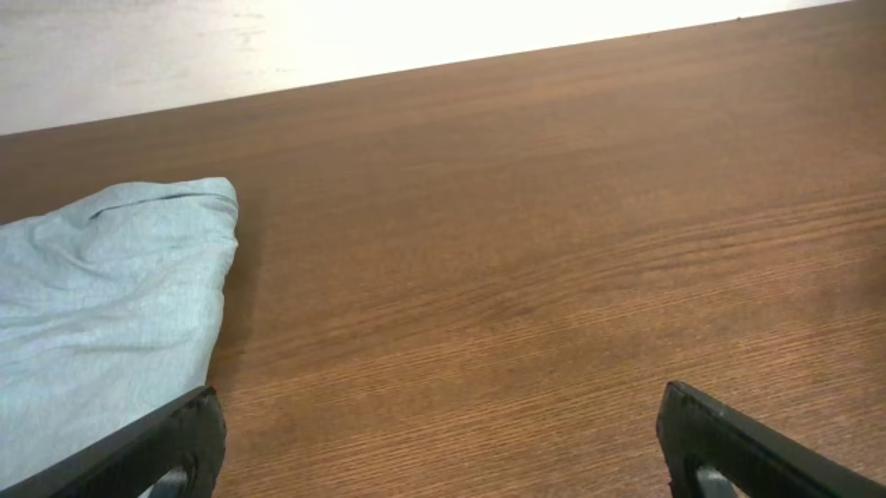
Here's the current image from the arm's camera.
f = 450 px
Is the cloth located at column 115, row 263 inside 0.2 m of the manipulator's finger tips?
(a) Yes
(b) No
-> b
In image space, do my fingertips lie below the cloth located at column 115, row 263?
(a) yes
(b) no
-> a
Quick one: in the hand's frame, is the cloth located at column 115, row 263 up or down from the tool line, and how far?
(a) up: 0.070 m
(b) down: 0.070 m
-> b
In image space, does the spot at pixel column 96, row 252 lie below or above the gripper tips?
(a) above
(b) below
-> a
